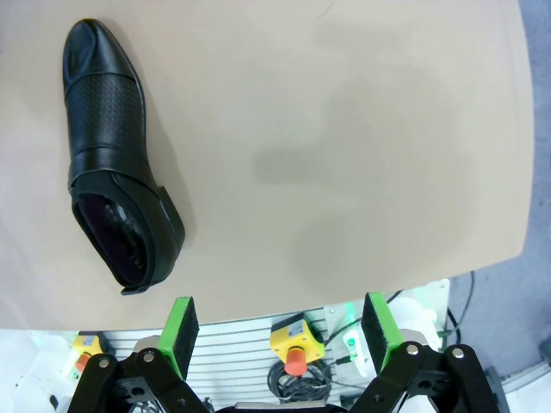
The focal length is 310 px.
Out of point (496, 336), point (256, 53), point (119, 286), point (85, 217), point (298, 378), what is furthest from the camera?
point (496, 336)

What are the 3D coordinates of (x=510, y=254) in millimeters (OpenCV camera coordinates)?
(325, 58, 345)

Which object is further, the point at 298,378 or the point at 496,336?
the point at 496,336

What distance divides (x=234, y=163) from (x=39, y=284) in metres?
0.39

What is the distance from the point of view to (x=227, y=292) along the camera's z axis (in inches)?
14.84

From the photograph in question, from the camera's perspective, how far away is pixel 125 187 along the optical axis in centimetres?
23.2

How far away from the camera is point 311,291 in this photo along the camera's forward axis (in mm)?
372

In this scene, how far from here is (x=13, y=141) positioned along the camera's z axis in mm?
297

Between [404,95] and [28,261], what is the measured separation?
0.56m

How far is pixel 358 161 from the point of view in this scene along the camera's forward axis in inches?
11.91

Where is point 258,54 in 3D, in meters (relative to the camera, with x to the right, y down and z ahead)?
(-0.016, -0.145, 0.262)

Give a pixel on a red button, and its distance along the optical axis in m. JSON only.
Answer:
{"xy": [295, 365], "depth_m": 0.487}

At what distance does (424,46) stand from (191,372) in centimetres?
76.5

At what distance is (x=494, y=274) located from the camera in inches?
54.64

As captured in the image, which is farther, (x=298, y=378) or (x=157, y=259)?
(x=298, y=378)

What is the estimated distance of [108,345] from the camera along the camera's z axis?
2.069ft

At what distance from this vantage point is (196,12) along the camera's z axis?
0.802 ft

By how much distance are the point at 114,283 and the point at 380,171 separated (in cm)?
36.4

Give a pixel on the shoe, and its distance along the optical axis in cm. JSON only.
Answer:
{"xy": [113, 172], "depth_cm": 22.6}
